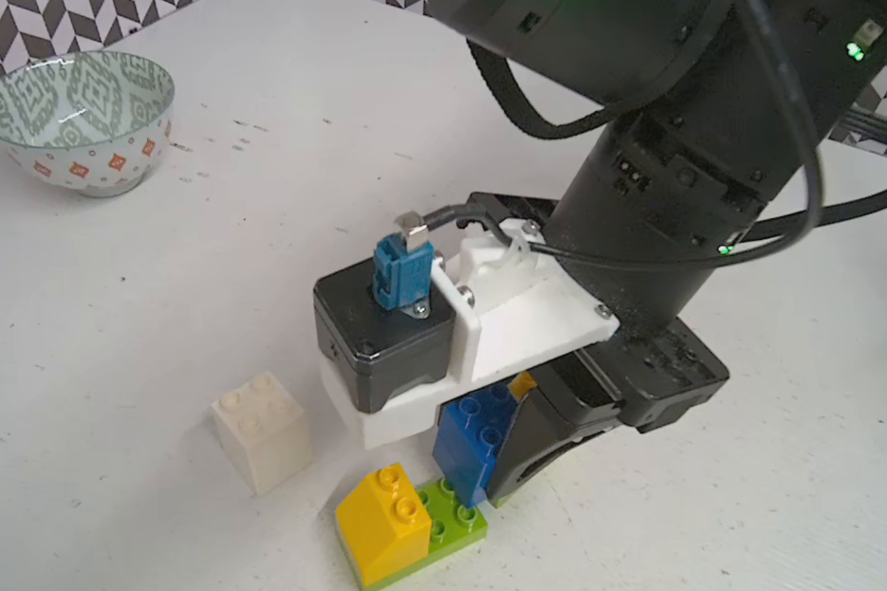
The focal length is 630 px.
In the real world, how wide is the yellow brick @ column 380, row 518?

About 3.7 centimeters across.

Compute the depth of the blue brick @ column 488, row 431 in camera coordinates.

Around 26.7 centimeters.

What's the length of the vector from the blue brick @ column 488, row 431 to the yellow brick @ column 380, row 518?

I'd say 5.6 centimeters.

